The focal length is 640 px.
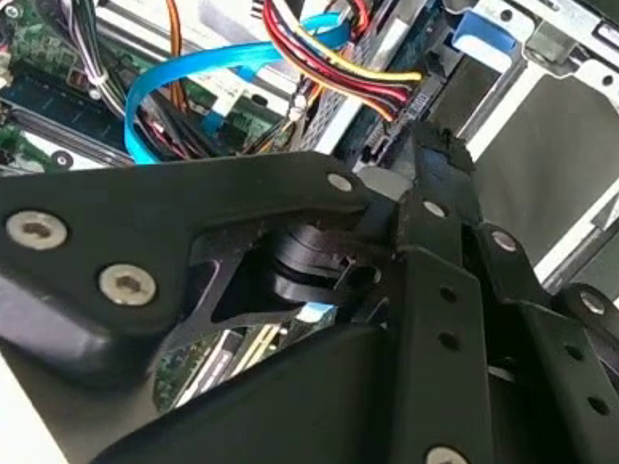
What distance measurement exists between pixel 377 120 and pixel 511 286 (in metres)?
0.096

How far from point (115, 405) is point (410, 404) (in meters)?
0.032

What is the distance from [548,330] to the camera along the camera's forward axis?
93mm

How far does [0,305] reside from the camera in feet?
0.226

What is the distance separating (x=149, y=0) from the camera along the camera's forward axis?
32.3cm

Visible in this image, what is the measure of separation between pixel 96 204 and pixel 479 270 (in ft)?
0.223

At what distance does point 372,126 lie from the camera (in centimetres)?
19.6

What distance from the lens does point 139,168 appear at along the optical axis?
0.092 m

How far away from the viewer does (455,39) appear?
164mm

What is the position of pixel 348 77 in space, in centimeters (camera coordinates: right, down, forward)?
(1.1, -4.4, 18.0)

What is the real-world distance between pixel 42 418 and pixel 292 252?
5.0cm

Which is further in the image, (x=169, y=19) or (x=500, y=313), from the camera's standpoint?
(x=169, y=19)

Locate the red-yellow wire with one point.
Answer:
(366,80)

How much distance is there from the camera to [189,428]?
6.5 centimetres

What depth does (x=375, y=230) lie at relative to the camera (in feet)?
0.384

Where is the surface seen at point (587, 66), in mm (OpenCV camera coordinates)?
(77, -46, 166)

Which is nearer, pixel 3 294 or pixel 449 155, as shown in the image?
pixel 3 294

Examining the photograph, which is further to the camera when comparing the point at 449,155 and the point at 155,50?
the point at 155,50
